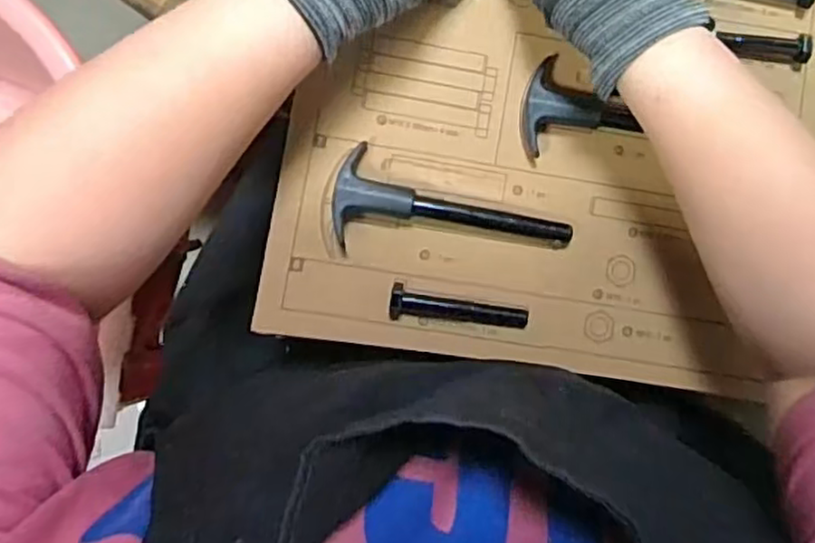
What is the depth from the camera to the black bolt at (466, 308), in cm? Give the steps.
Edge pixels: (389, 298), (526, 327)
True size across the line of sight ≈ 7.5 cm
Apparent size = √((526 − 389)² + (327 − 298)²) = 140 px
Focal length ≈ 680 px
Distance = focal length × true size ÷ apparent size = 680 × 7.5 ÷ 140 = 36.4 cm
